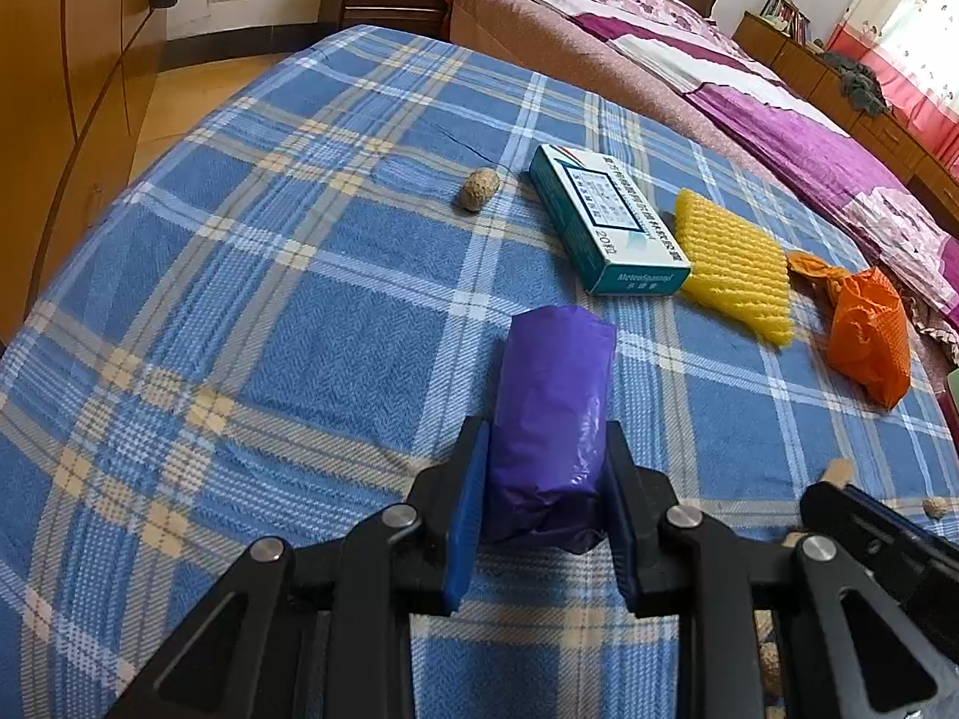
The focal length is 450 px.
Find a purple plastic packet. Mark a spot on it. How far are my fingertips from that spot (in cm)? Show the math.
Where the fingertips would meet: at (546, 433), depth ≈ 13.1 cm
Purple plastic packet: at (546, 458), depth ≈ 10.1 cm
Forward = object depth − fingertip depth = 10.1 − 13.1 = -3.0 cm
Right of the fingertips ≈ 0.0 cm
Down from the fingertips ≈ -0.2 cm
Straight-line distance = √(forward² + right² + down²) = √((-3.0)² + 0.0² + (-0.2)²) = 3.0 cm
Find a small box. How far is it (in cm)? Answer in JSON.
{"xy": [619, 247], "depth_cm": 18.4}
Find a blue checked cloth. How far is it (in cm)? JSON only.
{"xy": [278, 329], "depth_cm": 12.4}
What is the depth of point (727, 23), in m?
2.638
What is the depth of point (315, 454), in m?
0.107
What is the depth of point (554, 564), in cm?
11.1
